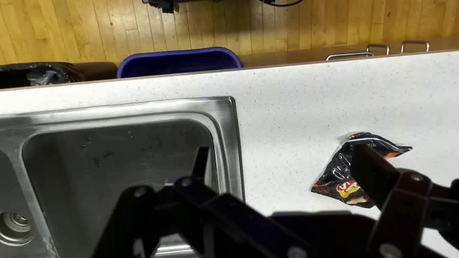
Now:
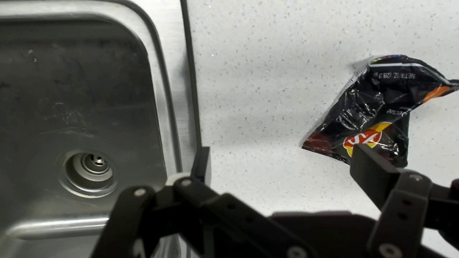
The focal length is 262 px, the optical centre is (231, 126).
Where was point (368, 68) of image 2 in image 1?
[346, 142]
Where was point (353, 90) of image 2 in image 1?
[340, 153]
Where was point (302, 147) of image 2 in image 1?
[311, 190]
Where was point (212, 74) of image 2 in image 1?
[251, 147]
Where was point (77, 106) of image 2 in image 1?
[154, 165]
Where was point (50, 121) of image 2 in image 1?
[135, 176]
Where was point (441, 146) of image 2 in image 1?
hidden
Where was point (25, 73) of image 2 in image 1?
[124, 145]
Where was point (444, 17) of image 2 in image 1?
[391, 107]
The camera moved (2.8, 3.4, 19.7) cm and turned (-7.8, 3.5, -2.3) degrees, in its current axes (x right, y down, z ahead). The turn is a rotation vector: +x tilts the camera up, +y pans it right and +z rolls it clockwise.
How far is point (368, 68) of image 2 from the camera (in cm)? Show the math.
In image 1: (346, 142)
Lens distortion: small
Corrected for the turn = (346, 142) rotated by (7.8, -3.5, 2.3) degrees = (327, 111)
Disparity in y = 111 - 68 = 43 px
Pixels from centre = 111 - 126 = -15 px
Depth = (focal length * move down - pixels from centre * move ahead) / disparity = (262 * 3.4 - (-15) * 19.7) / 43 = (890.8 - (-295.5)) / 43 = 1186.3 / 43 = 27.6 cm
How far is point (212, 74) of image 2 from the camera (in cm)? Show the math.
In image 1: (251, 147)
Lens distortion: small
Corrected for the turn = (251, 147) rotated by (7.8, -3.5, 2.3) degrees = (235, 112)
Disparity in y = 112 - 74 = 38 px
Pixels from centre = 112 - 126 = -14 px
Depth = (focal length * move down - pixels from centre * move ahead) / disparity = (262 * 3.4 - (-14) * 19.7) / 38 = (890.8 - (-275.8)) / 38 = 1166.6 / 38 = 30.7 cm
